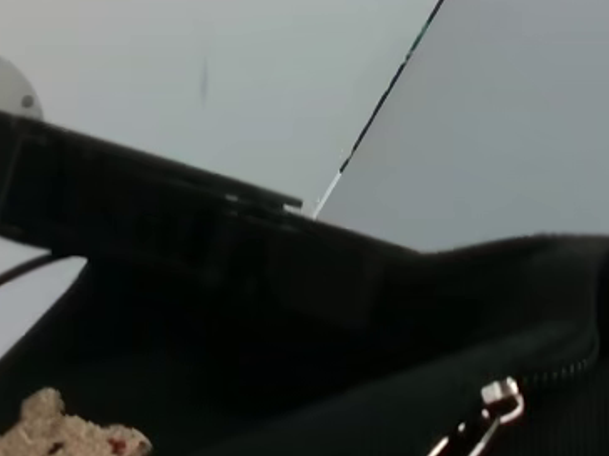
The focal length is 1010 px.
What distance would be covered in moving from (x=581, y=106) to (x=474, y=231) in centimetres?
13.4

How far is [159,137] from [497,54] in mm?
310

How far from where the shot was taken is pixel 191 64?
31.70 inches

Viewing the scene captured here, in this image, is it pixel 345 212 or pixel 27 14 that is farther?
pixel 345 212

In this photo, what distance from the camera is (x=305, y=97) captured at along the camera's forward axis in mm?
880

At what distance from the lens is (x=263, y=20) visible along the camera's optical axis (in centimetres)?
83.9

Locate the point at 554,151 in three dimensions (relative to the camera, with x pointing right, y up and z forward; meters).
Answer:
(0.199, 0.061, 0.794)

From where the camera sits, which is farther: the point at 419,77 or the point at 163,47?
the point at 419,77

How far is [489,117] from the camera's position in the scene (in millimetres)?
856

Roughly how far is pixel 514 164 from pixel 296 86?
0.655 feet

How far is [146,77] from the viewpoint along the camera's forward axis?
0.783m

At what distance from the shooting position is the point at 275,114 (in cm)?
86.4

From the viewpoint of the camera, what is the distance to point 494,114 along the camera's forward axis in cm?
85.3

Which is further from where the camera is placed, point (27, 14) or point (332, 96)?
point (332, 96)

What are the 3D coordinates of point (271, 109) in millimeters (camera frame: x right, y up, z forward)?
(-28, 101, 860)

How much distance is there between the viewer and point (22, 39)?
28.28 inches

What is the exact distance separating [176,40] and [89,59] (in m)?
0.074
